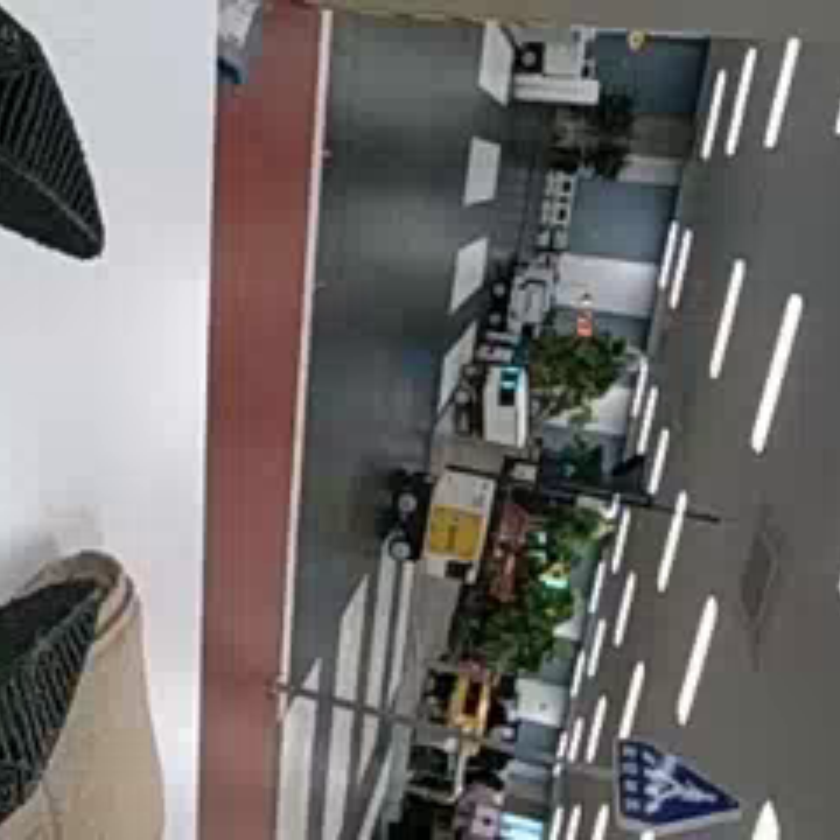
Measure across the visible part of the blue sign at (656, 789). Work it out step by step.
Physical span: about 41.2 cm
Edge pixels: (617, 789), (719, 789)
Apparent span = 719 - 617 = 102 px
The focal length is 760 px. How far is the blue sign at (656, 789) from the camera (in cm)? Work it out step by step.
Distance = focal length * physical span / apparent span = 760 * 41.2 / 102 = 307.0 cm
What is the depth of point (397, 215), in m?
4.364
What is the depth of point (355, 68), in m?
3.243
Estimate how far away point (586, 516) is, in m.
12.828
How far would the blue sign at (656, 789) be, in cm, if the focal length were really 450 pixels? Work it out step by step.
Distance = focal length * physical span / apparent span = 450 * 41.2 / 102 = 181.8 cm
